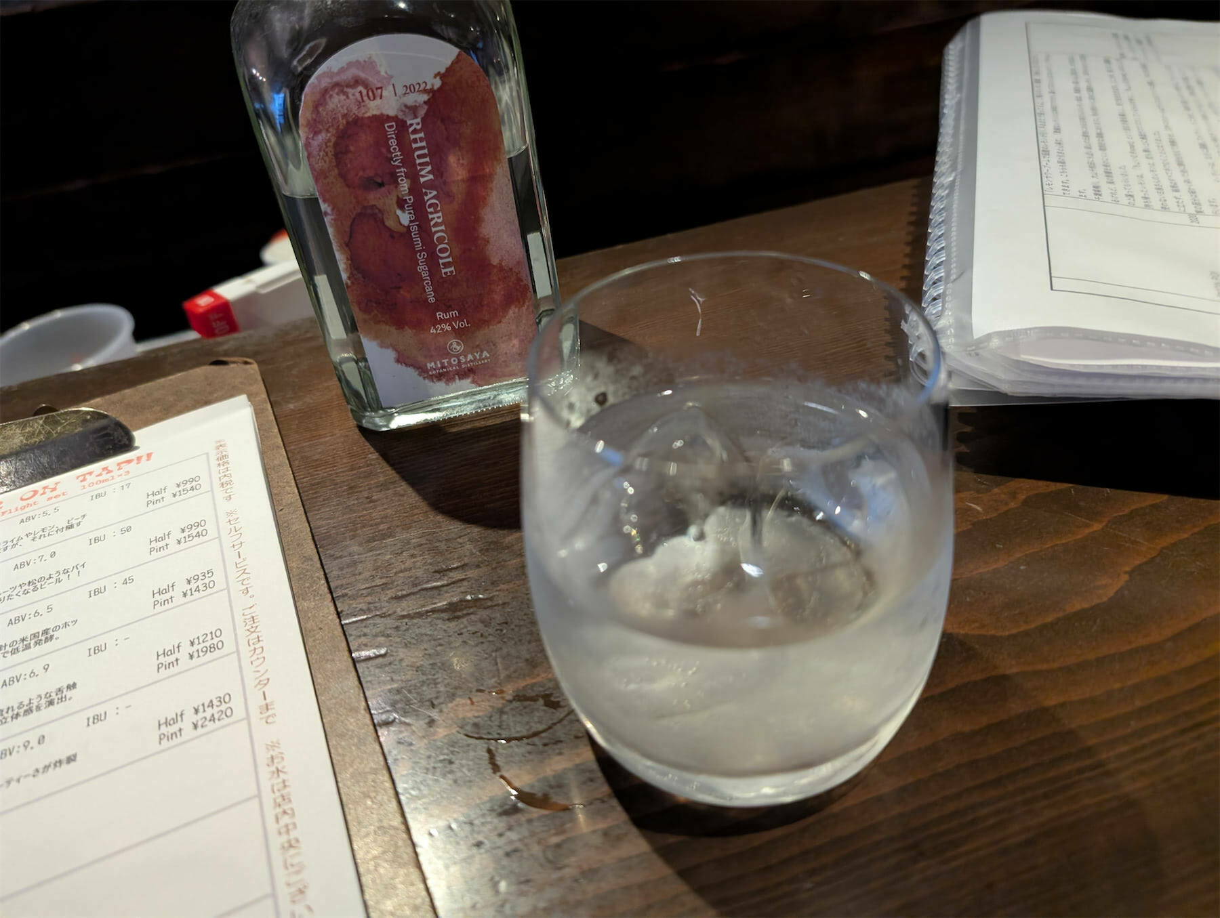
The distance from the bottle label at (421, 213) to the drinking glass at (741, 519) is 13.5cm.
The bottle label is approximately 4.7cm in width.
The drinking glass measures 7.9cm across.
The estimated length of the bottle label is 9.4cm.
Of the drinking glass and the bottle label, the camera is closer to the drinking glass.
